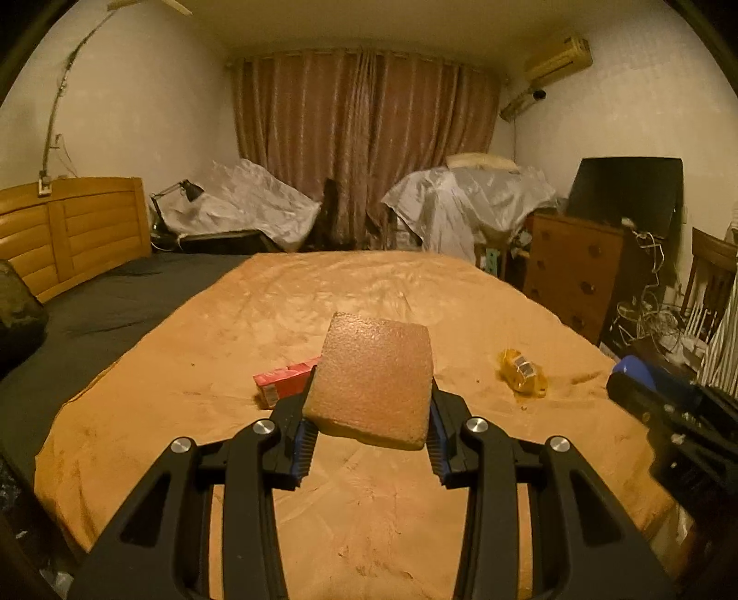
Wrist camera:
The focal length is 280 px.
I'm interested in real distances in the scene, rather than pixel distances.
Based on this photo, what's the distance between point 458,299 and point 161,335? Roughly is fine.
0.8 metres
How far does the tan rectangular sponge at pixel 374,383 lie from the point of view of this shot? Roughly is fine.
0.1 metres
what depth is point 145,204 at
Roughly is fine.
1.3 metres
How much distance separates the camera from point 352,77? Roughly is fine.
2.1 metres
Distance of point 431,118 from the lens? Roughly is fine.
2.3 metres
